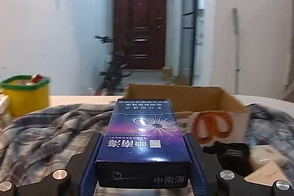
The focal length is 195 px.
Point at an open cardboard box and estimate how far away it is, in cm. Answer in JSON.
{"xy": [187, 105], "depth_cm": 40.8}
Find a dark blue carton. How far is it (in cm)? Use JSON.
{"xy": [142, 142], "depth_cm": 10.5}
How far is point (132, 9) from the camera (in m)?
3.976
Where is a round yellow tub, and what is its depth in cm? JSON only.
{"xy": [26, 95], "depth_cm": 41.6}
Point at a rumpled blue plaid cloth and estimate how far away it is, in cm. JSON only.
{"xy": [49, 132], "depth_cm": 33.5}
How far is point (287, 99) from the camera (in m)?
1.620
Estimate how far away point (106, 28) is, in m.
3.367
